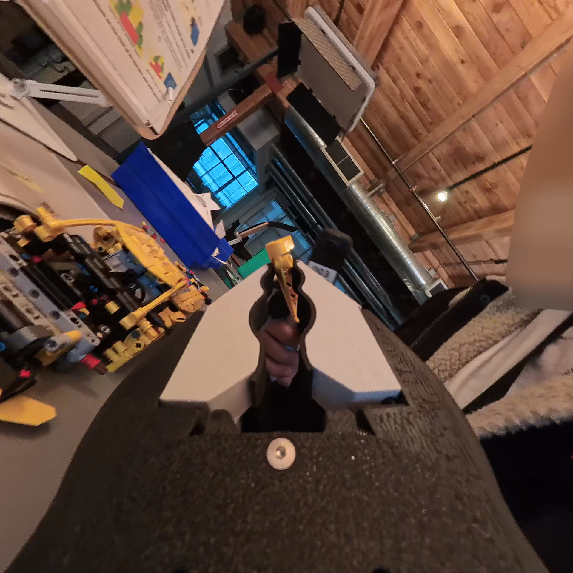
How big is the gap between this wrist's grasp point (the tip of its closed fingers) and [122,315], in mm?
128

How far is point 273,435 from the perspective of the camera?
53 millimetres

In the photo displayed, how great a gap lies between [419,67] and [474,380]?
3543 mm

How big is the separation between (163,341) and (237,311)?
0.693 feet

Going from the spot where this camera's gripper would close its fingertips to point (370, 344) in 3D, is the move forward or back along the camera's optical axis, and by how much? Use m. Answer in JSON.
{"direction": "back", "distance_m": 0.072}

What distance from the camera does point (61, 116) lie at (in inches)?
113.88

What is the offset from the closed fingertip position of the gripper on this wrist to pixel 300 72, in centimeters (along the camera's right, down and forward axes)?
(4.9, -70.4, 65.3)

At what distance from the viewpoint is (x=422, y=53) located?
2425 millimetres

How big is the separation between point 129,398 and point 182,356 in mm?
17

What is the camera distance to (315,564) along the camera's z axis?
1.46 inches

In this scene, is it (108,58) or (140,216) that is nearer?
(108,58)

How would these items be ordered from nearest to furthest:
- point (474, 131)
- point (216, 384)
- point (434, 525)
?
point (434, 525) → point (216, 384) → point (474, 131)

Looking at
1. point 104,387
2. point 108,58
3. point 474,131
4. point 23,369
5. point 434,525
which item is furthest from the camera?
point 474,131

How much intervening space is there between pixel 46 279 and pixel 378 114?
422.4cm

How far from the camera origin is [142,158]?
0.534 metres

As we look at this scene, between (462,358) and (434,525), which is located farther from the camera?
(462,358)

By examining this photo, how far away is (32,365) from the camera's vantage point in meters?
0.135

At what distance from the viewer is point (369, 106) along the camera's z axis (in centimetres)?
335.6

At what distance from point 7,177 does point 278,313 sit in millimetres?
260

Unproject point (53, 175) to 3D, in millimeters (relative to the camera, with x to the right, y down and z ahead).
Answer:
(-299, -142, 309)

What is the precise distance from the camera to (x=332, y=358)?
2.96 inches

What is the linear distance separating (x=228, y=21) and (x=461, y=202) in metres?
4.787

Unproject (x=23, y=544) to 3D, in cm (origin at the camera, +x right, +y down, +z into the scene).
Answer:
(-10.0, 9.7, 9.1)

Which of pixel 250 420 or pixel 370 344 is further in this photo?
pixel 250 420

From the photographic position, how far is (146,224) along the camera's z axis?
0.519 meters

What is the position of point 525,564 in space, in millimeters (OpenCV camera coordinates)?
(39, 46, 40)

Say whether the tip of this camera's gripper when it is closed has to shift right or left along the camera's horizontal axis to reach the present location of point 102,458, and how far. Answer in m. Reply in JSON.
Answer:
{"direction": "left", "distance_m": 0.040}
